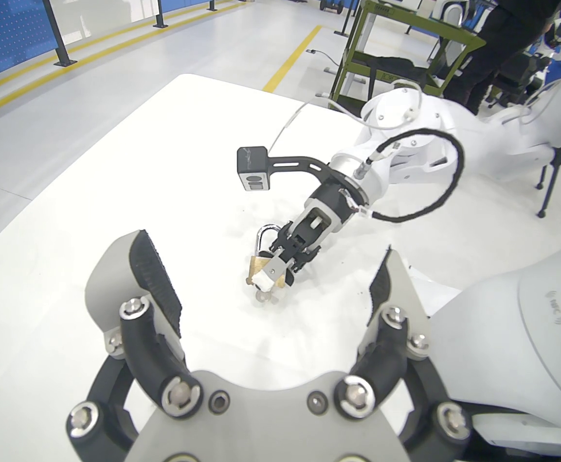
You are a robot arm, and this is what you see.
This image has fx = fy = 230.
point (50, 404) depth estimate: 19 centimetres.
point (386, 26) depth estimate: 429 centimetres.
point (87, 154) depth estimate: 40 centimetres.
